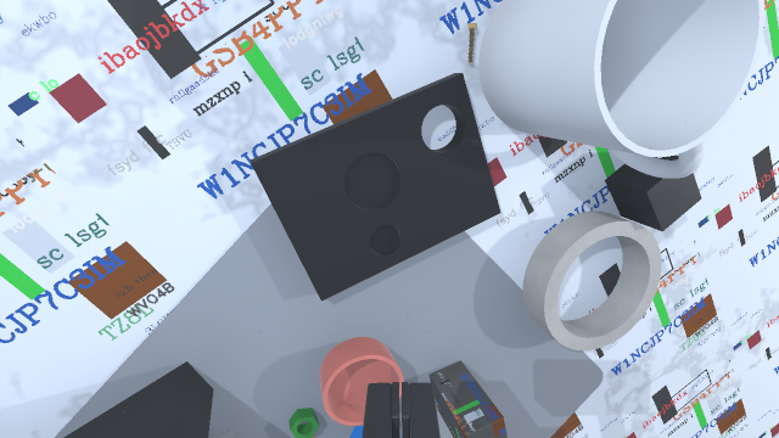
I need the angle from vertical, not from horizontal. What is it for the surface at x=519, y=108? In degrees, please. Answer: 0 degrees
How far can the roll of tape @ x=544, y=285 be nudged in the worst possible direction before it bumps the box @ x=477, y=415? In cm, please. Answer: 5.9 centimeters
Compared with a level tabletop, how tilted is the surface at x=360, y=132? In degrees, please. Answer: 0 degrees
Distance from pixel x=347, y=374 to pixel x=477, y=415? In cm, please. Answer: 8.3 centimeters
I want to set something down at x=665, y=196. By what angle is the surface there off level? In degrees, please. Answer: 0 degrees
